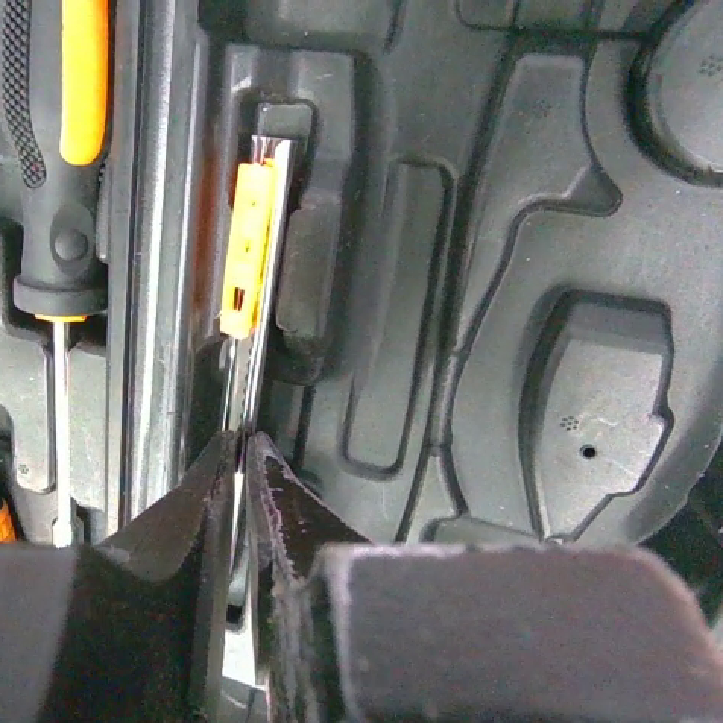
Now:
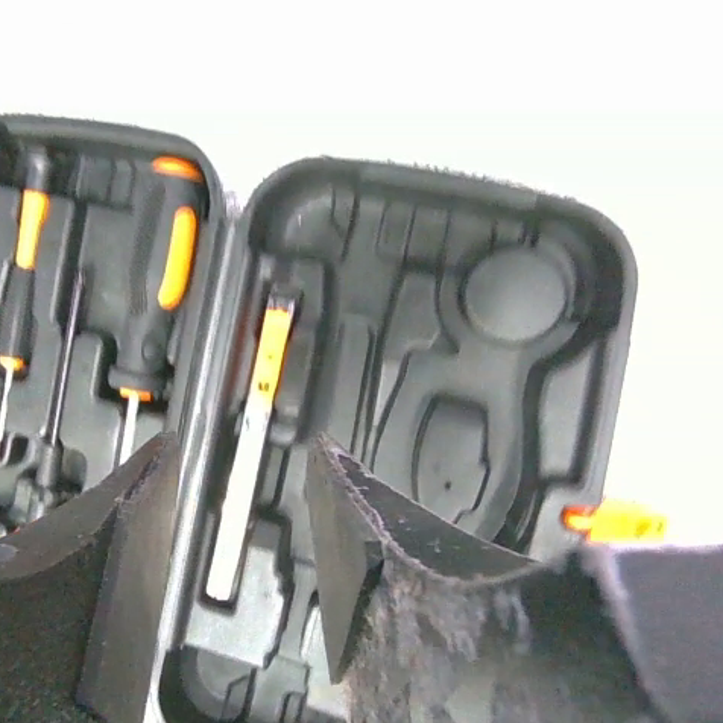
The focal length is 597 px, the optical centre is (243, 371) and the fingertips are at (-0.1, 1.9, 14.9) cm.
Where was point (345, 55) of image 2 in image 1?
out of view
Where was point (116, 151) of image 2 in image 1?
out of view
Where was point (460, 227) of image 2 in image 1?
out of view
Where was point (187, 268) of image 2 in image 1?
[103, 85]
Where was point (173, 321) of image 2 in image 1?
[98, 183]
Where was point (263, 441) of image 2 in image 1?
[258, 383]
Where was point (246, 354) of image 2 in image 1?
[220, 237]
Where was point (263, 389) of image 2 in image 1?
[238, 305]
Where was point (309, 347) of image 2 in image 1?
[331, 215]
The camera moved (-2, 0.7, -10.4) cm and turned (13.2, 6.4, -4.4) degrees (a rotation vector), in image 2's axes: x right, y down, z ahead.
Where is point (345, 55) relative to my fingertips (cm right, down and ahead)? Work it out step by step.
Same point in image 1: out of view, so can't triangulate
Depth by eye ≈ 25.1 cm
Right of the camera = (x - centre x) · depth / focal length = (345 - 243) · 25.1 / 597 = 4.3 cm
Down from the camera = (y - centre y) · depth / focal length = (55 - 371) · 25.1 / 597 = -13.3 cm
Offset = (right, down, depth) - fingertips = (4.3, -13.3, 25.1) - (-0.1, 1.9, 14.9) = (4.4, -15.2, 10.2) cm
Between the fingers? no
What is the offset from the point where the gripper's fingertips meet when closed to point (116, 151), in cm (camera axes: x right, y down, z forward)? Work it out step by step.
Same point in image 1: out of view, so can't triangulate
Depth by eye ≈ 24.7 cm
Right of the camera = (x - centre x) · depth / focal length = (116 - 243) · 24.7 / 597 = -5.3 cm
Down from the camera = (y - centre y) · depth / focal length = (151 - 371) · 24.7 / 597 = -9.1 cm
Offset = (right, down, depth) - fingertips = (-5.3, -9.1, 24.7) - (-0.1, 1.9, 14.9) = (-5.2, -11.0, 9.8) cm
Between the fingers? no
